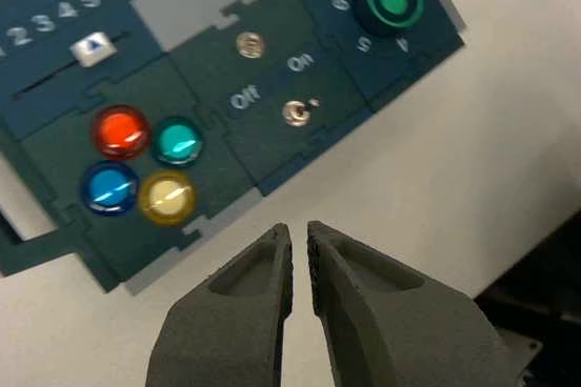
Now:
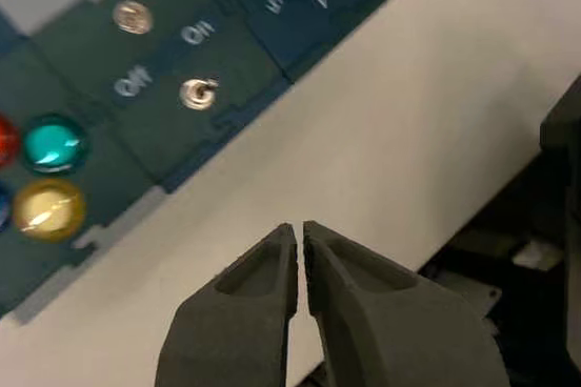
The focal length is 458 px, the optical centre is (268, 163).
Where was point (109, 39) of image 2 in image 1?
[231, 61]
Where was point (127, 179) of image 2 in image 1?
[232, 178]
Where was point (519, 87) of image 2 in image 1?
[566, 142]
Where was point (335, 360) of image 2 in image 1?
on the gripper
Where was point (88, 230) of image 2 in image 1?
[196, 219]
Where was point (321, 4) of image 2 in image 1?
[402, 49]
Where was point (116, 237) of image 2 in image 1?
[217, 228]
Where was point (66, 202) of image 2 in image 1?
[181, 192]
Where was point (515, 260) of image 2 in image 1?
[561, 316]
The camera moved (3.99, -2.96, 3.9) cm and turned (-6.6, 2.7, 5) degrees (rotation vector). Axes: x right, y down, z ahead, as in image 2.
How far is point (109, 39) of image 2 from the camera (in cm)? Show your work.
In image 1: (231, 61)
Lens distortion: small
Without the rotation = (231, 61) rotated by (6.6, -2.7, -5) degrees = (196, 8)
Parallax in x = 196 - 109 = 87 px
Pixels from centre = 196 - 268 = -72 px
Depth = (focal length × move right - pixels from centre × move ahead) / parallax = (458 × 3.99 - (-72) × 3.9) / 87 = (1827.42 - (-280.8)) / 87 = 2108.22 / 87 = 24.2 cm
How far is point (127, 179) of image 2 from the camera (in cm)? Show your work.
In image 1: (232, 178)
Lens distortion: small
Without the rotation = (232, 178) rotated by (6.6, -2.7, -5) degrees = (209, 129)
Parallax in x = 209 - 127 = 82 px
Pixels from centre = 209 - 268 = -59 px
Depth = (focal length × move right - pixels from centre × move ahead) / parallax = (458 × 3.99 - (-59) × 3.9) / 82 = (1827.42 - (-230.1)) / 82 = 2057.52 / 82 = 25.1 cm
